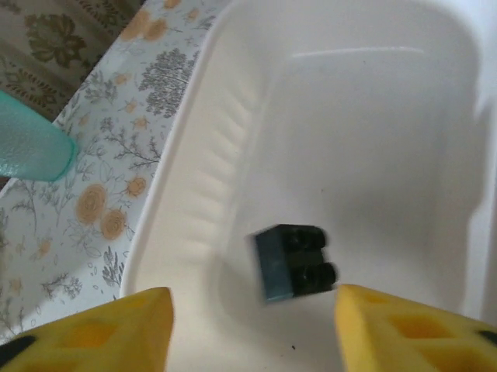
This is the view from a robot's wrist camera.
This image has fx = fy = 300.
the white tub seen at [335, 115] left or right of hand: Right.
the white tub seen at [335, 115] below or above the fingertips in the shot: Above.
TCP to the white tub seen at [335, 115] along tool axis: 0.144 m.
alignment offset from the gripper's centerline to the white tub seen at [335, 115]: Right: 0.060 m, up: 0.026 m.
